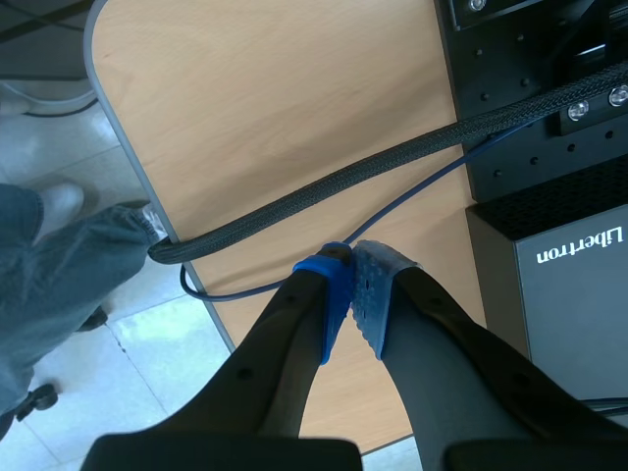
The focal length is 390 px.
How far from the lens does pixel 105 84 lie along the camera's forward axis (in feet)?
0.881

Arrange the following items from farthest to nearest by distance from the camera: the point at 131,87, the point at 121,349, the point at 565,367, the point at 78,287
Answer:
1. the point at 121,349
2. the point at 78,287
3. the point at 565,367
4. the point at 131,87

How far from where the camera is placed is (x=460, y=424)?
74 mm

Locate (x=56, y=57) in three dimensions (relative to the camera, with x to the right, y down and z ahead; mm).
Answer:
(-444, -317, 652)

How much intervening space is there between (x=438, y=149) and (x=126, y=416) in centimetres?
143.6

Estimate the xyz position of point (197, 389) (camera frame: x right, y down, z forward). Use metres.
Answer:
(-0.397, 0.489, 1.283)

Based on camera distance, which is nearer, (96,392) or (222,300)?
(222,300)

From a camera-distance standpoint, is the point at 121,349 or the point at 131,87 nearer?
the point at 131,87

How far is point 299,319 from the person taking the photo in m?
0.085

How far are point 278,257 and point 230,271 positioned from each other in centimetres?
4.2

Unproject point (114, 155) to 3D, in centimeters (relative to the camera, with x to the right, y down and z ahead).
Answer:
(-52.9, -22.8, 100.2)

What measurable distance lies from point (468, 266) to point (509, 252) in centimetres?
8.3

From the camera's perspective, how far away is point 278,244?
1.048 ft

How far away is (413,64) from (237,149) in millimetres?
143

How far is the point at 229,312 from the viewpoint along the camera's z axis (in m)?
0.340

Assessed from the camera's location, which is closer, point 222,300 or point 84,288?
point 222,300

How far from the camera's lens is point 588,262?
25.7 cm

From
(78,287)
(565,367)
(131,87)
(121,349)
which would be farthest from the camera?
(121,349)

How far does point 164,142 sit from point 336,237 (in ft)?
0.496

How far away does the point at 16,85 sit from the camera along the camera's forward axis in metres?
0.912

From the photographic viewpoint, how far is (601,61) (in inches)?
10.21

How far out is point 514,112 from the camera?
0.255m

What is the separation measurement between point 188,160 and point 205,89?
5.3cm
